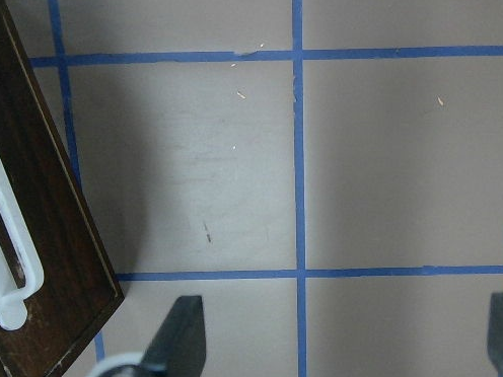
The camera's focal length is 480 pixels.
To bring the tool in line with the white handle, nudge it left.
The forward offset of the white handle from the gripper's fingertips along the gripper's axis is 0.172 m.
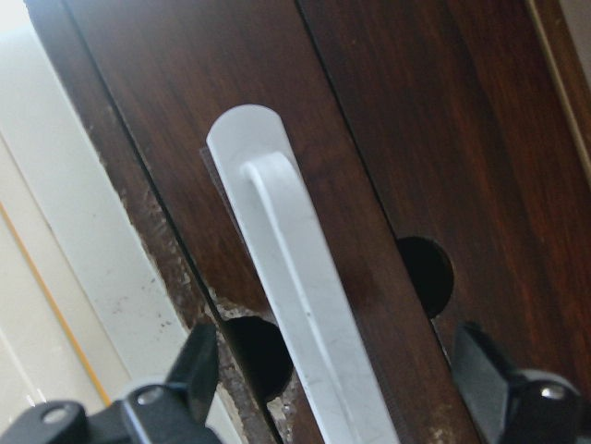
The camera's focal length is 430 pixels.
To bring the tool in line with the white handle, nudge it left.
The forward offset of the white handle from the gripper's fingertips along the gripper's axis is 0.019 m.
